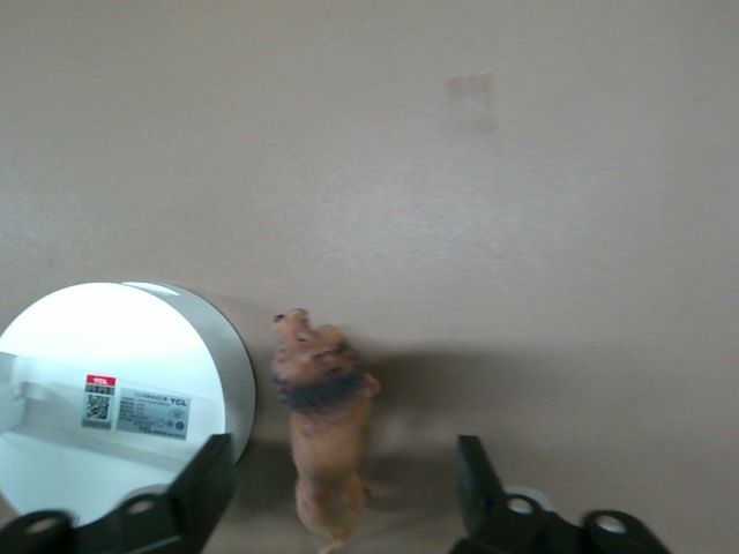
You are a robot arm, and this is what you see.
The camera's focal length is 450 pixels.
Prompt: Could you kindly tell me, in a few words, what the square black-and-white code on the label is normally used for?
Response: Scanning to get information

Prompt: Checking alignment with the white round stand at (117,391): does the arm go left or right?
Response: left

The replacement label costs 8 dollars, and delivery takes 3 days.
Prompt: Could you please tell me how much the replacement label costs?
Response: 8 dollars

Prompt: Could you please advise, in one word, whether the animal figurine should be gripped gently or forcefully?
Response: Gently

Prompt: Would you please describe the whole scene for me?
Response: A white round object with a TCL label sits at the left, next to a small orange-brown animal figurine with a dark band around its neck. They are on a plain beige surface, and two black gripper fingers reach in from the bottom edge.

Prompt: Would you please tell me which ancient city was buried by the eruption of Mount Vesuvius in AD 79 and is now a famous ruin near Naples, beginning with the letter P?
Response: Pompeii

